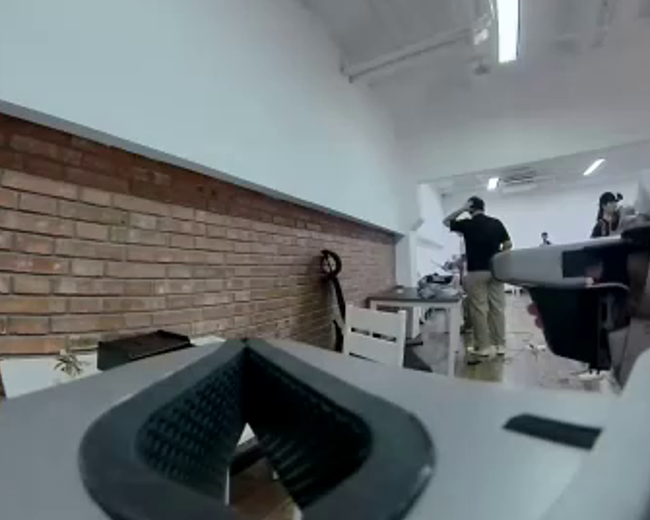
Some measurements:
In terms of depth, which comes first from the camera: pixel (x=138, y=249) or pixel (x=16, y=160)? pixel (x=16, y=160)
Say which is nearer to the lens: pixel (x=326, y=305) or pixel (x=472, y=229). pixel (x=326, y=305)
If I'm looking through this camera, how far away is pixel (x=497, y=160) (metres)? 3.5
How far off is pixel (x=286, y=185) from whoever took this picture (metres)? 1.5
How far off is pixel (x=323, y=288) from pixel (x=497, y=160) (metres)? 2.9
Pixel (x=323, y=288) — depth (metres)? 2.1
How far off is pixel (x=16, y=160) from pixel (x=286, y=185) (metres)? 1.2
